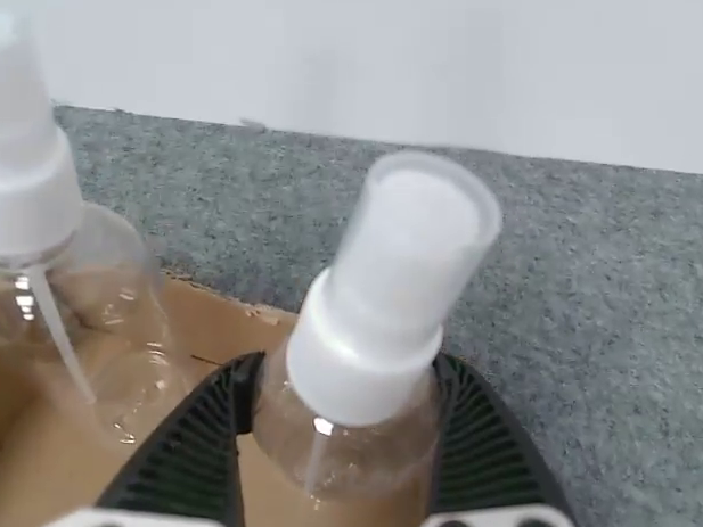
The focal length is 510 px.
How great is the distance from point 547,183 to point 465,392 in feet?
0.965

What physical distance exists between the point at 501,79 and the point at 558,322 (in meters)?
0.172

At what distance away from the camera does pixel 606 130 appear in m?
0.383

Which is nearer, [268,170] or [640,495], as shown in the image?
[640,495]

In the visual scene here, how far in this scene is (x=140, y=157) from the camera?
375 millimetres

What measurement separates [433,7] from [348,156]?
115 millimetres

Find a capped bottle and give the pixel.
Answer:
[374, 321]

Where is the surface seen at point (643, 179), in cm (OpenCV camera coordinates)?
(21.3, -6.2, 37.1)

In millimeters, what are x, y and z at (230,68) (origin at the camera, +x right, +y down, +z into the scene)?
(-87, -141, 375)

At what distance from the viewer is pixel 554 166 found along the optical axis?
0.375 meters

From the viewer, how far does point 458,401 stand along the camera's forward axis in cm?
10.8

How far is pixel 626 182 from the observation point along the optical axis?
0.367 metres

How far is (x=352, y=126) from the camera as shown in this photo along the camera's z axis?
408 mm

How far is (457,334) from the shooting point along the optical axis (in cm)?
30.6

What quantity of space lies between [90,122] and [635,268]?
39.6 cm

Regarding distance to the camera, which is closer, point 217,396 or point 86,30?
point 217,396

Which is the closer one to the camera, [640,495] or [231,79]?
[640,495]

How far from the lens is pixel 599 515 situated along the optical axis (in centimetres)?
25.9
